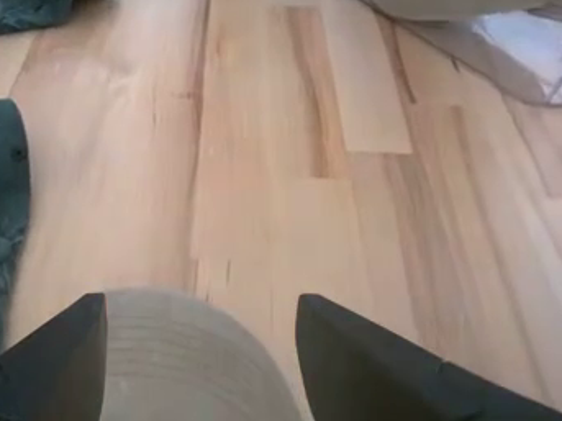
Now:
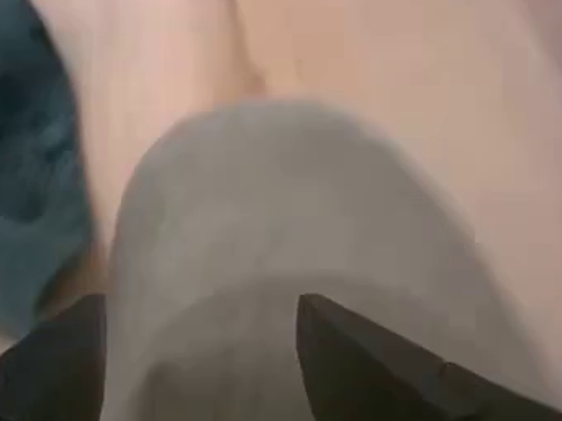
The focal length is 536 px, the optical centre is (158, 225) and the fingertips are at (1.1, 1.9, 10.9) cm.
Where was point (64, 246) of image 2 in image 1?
out of view
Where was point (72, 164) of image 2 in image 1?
[5, 280]
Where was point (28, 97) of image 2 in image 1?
out of view
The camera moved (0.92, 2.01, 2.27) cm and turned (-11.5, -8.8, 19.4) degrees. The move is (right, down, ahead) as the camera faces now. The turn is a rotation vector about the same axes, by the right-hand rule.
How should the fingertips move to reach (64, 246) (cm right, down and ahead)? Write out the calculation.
In image 1: out of view, so can't triangulate
Estimated depth ≈ 22.5 cm
Right of the camera = (x - centre x) × depth / focal length = (64 - 158) × 22.5 / 536 = -3.9 cm
Down from the camera = (y - centre y) × depth / focal length = (246 - 225) × 22.5 / 536 = 0.9 cm
Offset = (right, down, depth) - fingertips = (-3.9, 0.9, 22.5) - (1.1, 1.9, 10.9) = (-5.0, -1.0, 11.6) cm
Between the fingers? no
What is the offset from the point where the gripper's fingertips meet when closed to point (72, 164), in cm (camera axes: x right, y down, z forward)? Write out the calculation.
In image 1: (5, 280)
Lens distortion: small
With the camera's turn undone = (5, 280) rotated by (11.5, 8.8, -19.4) degrees = (99, 206)
Shift in y = 206 - 164 = 42 px
Pixels from centre = 206 - 225 = -19 px
Depth = (focal length × move down - pixels from centre × move ahead) / shift = (536 × 2.01 - (-19) × 2.27) / 42 = (1077.36 - (-43.13)) / 42 = 1120.49 / 42 = 26.7 cm
Right of the camera = (x - centre x) × depth / focal length = (72 - 158) × 26.7 / 536 = -4.3 cm
Down from the camera = (y - centre y) × depth / focal length = (164 - 225) × 26.7 / 536 = -3.0 cm
Offset = (right, down, depth) - fingertips = (-4.3, -3.0, 26.7) - (1.1, 1.9, 10.9) = (-5.4, -4.9, 15.8) cm
Between the fingers? no
